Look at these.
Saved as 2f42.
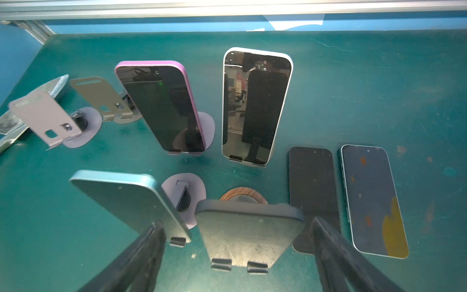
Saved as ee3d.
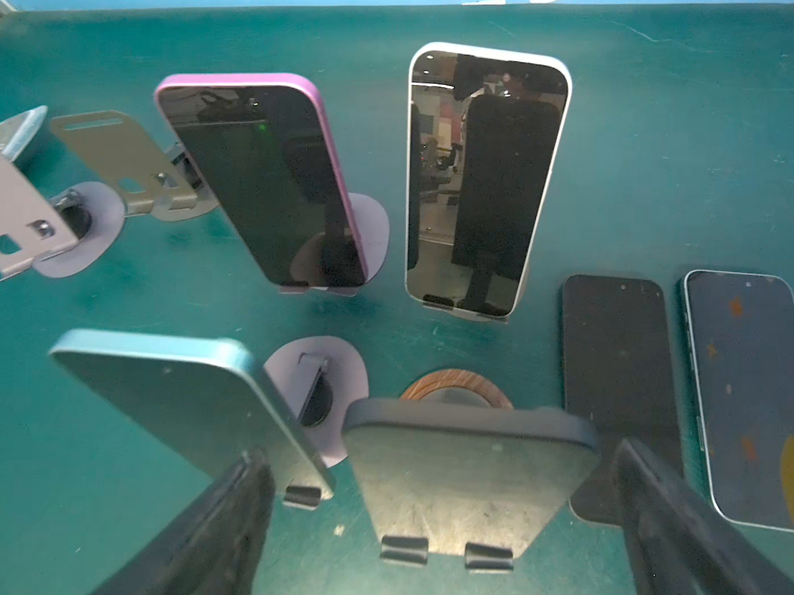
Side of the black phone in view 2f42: right.
